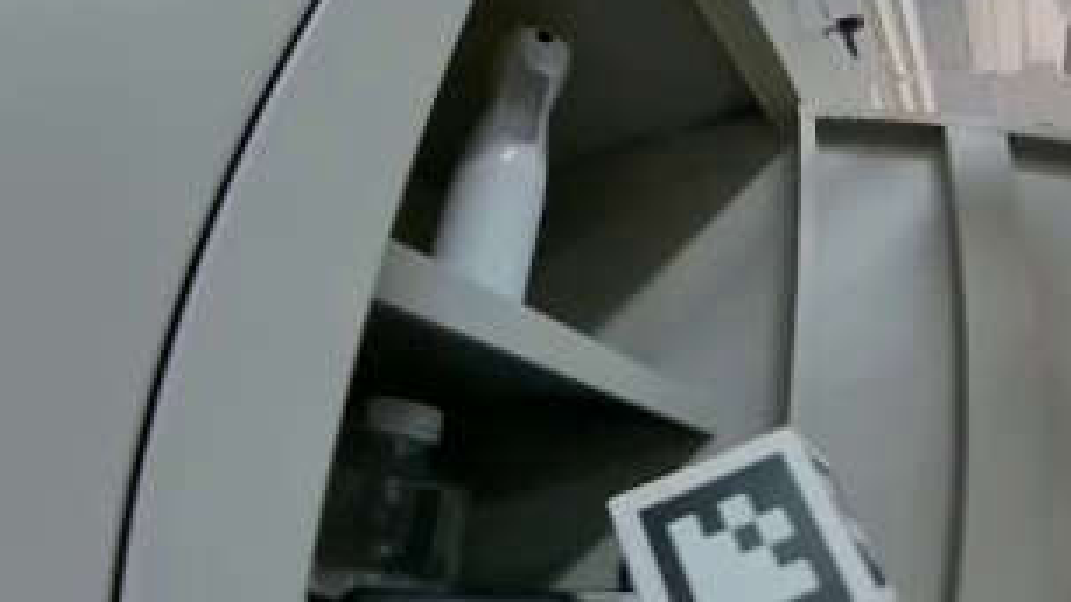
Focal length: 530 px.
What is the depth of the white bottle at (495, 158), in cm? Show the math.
Actual size ≈ 4.5 cm
Opposite edges: (465, 153), (548, 169)
Size in the image = √((548 - 465)² + (169 - 153)²) = 85 px
Distance from the camera = focal length · actual size / size in the image = 530 · 4.5 / 85 = 28.1 cm
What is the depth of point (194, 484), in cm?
6.7
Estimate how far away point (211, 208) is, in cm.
6.8
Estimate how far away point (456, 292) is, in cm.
17.2
